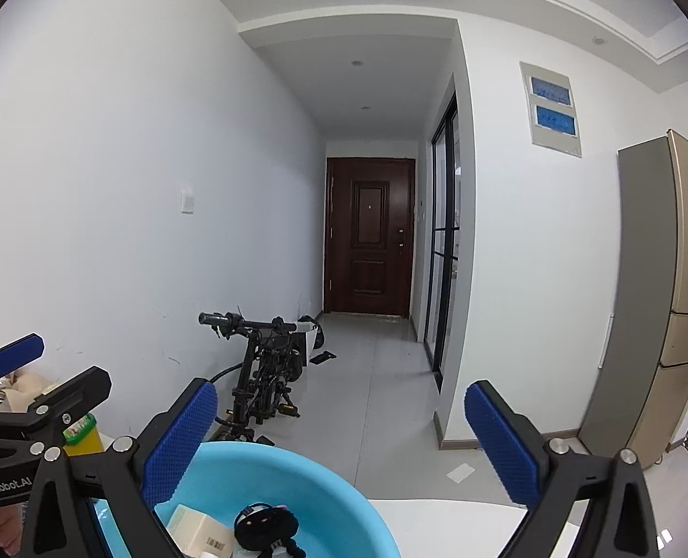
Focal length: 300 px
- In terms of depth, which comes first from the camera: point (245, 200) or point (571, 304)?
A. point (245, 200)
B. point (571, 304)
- B.
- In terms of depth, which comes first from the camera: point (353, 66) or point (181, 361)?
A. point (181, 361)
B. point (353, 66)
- A.
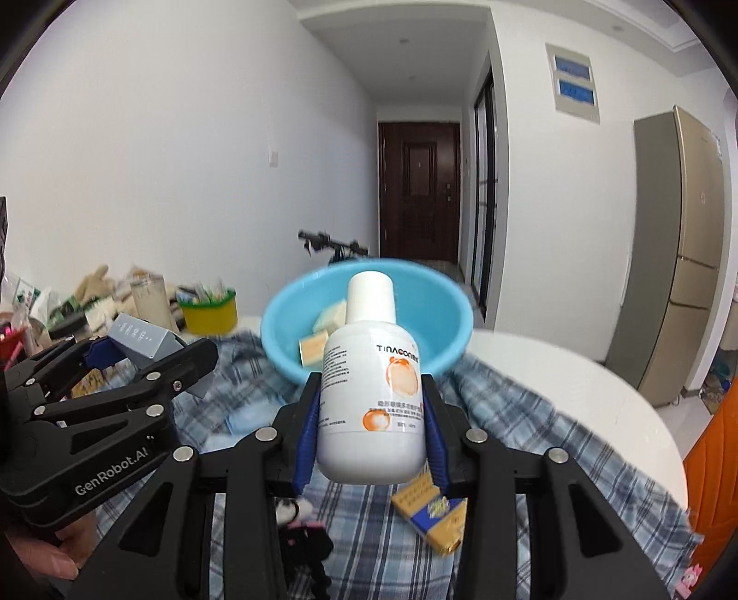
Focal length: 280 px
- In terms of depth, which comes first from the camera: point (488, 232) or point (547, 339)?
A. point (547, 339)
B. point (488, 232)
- A.
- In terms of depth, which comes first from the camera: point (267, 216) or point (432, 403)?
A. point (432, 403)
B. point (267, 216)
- A.
